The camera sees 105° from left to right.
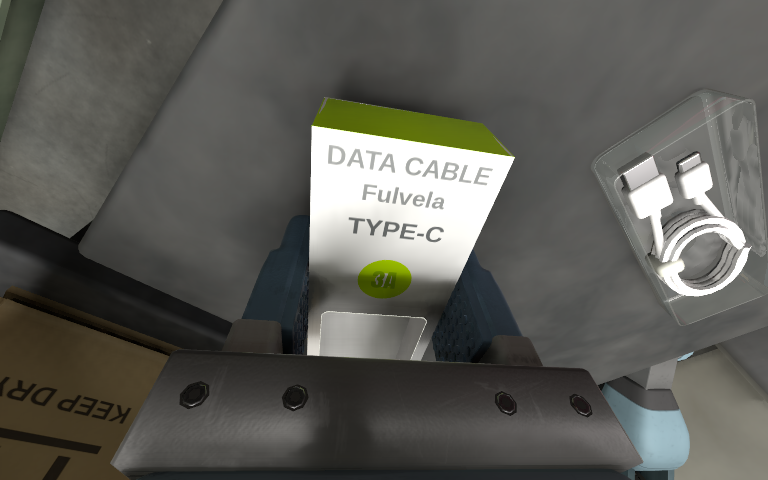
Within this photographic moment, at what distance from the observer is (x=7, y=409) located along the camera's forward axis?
177 millimetres

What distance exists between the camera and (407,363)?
6.6 cm

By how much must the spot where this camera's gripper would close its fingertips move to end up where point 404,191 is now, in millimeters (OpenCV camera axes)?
(9, -21, -51)

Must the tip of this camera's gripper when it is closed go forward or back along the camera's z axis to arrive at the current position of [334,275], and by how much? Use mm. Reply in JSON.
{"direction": "back", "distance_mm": 32}

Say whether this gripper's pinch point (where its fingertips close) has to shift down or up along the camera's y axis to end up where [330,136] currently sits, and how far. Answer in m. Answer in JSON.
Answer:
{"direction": "up", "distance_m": 0.032}

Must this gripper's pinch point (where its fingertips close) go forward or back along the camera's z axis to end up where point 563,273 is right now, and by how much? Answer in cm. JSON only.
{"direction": "forward", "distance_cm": 4.4}

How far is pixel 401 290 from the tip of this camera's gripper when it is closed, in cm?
3.0

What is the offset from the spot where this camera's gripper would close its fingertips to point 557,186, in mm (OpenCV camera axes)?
(84, -33, 6)

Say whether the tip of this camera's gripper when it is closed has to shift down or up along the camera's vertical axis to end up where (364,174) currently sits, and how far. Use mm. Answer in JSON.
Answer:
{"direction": "up", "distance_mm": 25}

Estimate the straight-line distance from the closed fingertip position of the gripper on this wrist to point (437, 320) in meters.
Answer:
0.04

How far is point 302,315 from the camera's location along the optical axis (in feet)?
0.30

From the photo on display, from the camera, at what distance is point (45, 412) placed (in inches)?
7.36

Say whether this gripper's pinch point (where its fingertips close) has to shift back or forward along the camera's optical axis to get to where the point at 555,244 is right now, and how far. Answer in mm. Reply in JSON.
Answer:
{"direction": "forward", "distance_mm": 29}

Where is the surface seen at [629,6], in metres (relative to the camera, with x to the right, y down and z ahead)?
(0.080, -0.076, 0.096)

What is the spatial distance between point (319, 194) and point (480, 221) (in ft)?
0.15

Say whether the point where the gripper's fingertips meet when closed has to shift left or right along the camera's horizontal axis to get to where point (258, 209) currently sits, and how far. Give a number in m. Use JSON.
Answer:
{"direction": "left", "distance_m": 0.055}

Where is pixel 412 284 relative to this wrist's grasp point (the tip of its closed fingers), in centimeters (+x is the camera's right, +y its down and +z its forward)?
(1.3, 0.8, -2.8)

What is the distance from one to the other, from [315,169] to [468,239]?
50 mm

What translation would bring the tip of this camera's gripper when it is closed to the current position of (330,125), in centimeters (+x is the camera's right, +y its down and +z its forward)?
(-0.9, -3.5, -6.1)

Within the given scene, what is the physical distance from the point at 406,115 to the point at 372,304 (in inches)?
2.57
